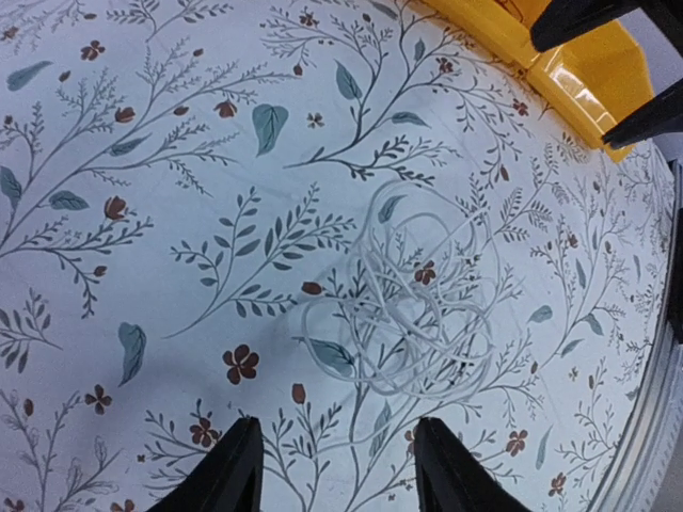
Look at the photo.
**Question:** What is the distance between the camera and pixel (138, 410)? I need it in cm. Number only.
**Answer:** 13.1

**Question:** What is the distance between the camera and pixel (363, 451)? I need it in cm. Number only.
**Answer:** 15.7

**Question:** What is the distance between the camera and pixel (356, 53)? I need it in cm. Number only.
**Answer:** 21.7

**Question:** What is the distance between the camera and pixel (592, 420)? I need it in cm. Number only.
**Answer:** 20.7

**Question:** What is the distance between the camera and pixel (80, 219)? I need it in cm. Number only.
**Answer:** 14.2

